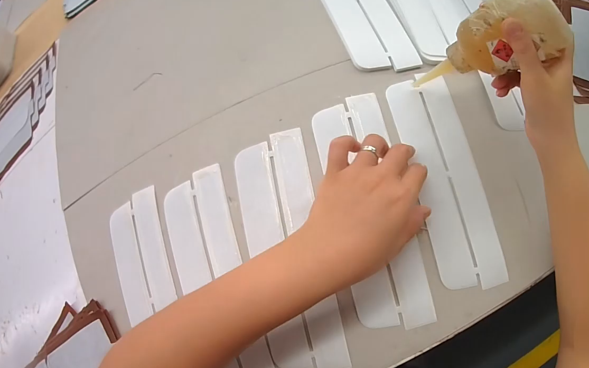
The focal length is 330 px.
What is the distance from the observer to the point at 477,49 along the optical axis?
0.22 m

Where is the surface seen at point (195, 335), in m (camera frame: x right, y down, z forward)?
(-0.067, 0.094, 0.187)

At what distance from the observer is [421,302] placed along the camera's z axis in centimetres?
25.8

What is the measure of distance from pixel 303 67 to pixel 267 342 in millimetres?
277

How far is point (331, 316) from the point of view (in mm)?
266

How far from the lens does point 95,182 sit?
0.34 metres

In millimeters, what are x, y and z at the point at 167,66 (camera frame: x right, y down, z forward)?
(-159, -149, 363)

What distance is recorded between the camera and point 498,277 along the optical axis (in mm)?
252

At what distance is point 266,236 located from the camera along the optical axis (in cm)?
29.4

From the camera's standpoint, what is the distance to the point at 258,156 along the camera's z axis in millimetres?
312

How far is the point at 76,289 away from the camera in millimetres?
311

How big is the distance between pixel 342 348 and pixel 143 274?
0.695ft

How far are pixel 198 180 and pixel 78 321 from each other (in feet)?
0.73

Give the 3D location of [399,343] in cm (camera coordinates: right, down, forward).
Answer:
(9.2, 14.0, 25.2)

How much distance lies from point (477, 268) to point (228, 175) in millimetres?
253

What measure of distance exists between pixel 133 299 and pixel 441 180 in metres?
0.33

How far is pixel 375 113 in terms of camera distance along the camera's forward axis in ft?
1.02
